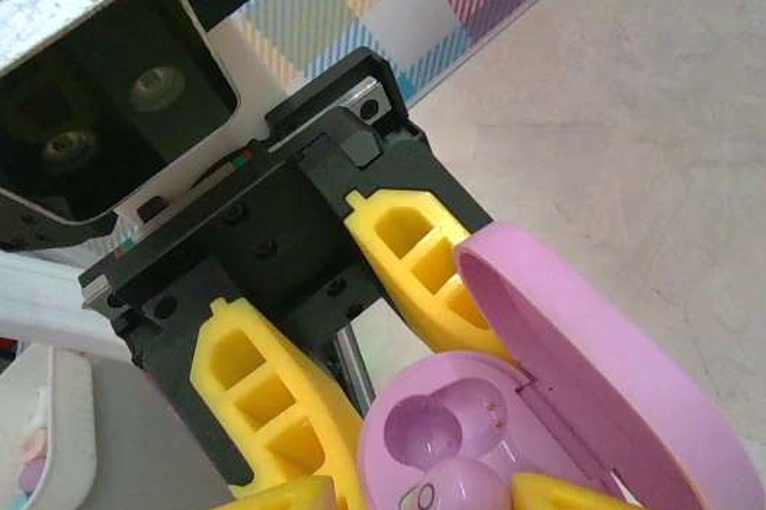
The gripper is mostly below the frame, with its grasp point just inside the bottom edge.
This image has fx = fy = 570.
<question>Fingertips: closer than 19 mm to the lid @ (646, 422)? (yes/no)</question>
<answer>No</answer>
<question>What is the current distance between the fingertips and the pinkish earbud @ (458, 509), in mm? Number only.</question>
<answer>14</answer>
